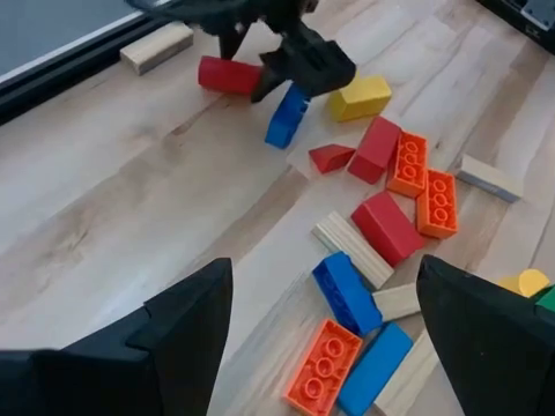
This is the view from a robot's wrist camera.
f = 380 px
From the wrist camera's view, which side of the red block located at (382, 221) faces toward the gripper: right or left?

left

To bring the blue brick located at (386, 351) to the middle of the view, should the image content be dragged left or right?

left

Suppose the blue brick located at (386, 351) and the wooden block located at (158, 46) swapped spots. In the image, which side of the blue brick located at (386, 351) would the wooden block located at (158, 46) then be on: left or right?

right

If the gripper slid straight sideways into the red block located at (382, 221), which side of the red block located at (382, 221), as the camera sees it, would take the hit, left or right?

left

